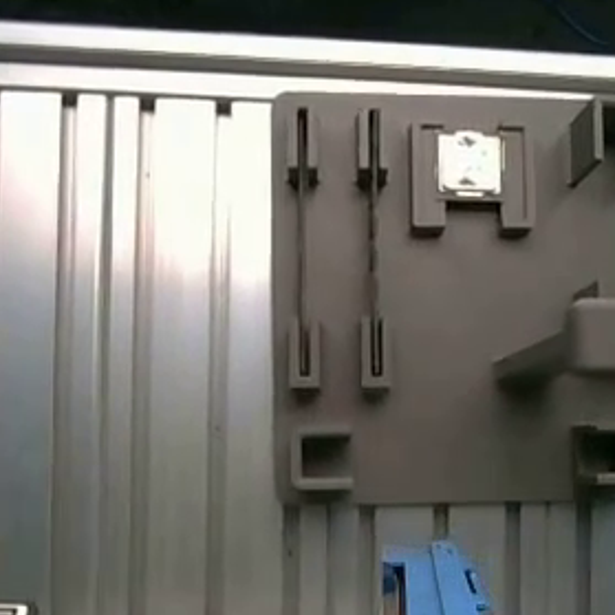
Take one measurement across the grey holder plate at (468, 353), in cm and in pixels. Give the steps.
True size ≈ 21.4 cm
Edges: (471, 100), (471, 501)
Size in pixels = 501 - 100 = 401 px
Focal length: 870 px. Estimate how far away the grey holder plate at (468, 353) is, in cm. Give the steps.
Depth = focal length · true size / size in pixels = 870 · 21.4 / 401 = 46.4 cm
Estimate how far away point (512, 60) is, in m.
0.477
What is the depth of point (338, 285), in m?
0.460
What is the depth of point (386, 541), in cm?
46.5
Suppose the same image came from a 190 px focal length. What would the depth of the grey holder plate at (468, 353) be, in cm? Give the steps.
Depth = focal length · true size / size in pixels = 190 · 21.4 / 401 = 10.1 cm
